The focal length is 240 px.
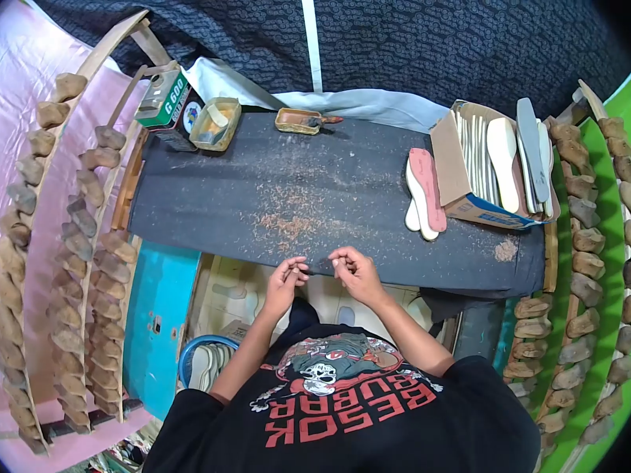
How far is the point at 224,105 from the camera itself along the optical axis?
2.235 feet

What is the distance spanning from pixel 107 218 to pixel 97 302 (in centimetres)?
52.9

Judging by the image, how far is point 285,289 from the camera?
513mm

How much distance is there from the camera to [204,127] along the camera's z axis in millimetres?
670

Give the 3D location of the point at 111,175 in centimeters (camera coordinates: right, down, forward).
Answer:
(-59.9, -18.4, 51.5)

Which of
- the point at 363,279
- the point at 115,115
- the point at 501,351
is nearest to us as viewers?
the point at 363,279

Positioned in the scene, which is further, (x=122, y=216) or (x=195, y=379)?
(x=195, y=379)

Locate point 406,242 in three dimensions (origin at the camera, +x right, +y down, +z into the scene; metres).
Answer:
(0.242, 0.016, 0.621)

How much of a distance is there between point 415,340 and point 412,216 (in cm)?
33.0

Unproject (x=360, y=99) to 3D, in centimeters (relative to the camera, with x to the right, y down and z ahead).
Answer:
(17.8, -52.2, 81.5)

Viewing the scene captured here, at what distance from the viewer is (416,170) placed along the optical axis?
0.619m

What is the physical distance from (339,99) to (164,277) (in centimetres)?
102.1

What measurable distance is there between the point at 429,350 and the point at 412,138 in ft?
1.913

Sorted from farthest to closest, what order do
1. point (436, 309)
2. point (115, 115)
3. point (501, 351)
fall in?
point (436, 309), point (501, 351), point (115, 115)

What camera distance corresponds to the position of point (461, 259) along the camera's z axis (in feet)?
1.980

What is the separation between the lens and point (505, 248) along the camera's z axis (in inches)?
23.19

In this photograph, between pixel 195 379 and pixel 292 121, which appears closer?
pixel 292 121

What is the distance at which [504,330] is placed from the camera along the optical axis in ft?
2.557

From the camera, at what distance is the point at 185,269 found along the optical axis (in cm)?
90.4

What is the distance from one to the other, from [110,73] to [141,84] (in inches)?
6.95

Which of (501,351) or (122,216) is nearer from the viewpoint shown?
(122,216)

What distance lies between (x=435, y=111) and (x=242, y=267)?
1354 mm

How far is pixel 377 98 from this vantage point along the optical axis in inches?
31.25
